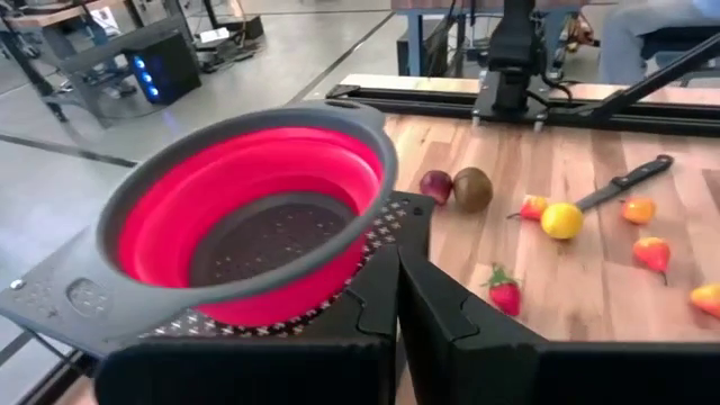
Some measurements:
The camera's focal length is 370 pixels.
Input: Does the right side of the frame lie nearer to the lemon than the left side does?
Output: Yes.
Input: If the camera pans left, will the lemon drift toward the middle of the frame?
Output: No.
